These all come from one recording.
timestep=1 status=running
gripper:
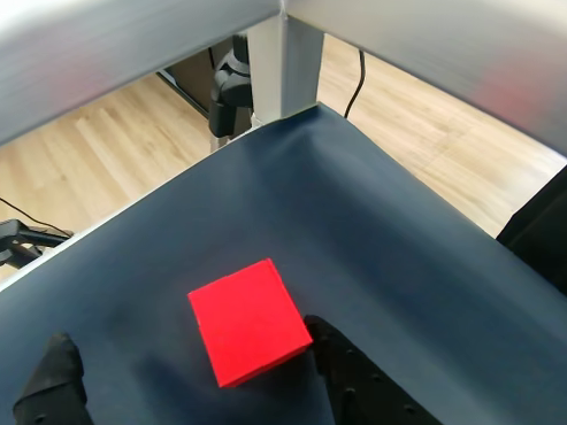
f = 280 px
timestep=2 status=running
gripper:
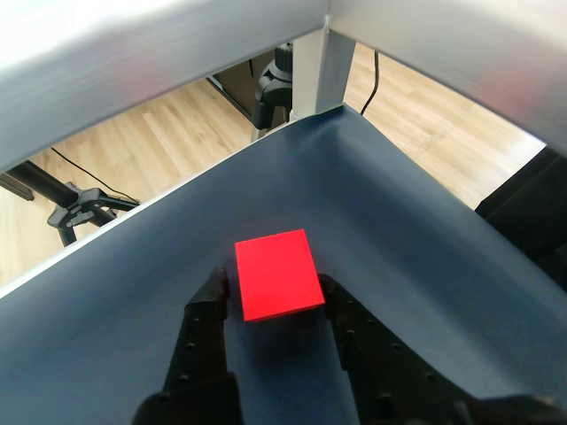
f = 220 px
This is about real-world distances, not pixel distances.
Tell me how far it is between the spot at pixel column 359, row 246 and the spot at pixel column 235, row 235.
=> 8.8 centimetres
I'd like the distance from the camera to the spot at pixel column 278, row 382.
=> 11.9 centimetres
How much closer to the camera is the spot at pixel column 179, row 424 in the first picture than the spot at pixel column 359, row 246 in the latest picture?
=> 3.8 centimetres
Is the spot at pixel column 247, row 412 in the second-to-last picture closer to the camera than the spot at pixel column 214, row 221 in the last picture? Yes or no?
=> yes
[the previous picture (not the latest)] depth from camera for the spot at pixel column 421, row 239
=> 17.0 centimetres
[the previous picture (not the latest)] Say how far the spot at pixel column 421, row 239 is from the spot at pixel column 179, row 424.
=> 15.6 centimetres
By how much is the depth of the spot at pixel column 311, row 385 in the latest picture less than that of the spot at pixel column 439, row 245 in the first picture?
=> 5.1 centimetres
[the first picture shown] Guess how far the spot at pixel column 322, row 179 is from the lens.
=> 19.1 centimetres
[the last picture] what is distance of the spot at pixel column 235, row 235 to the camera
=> 15.8 centimetres
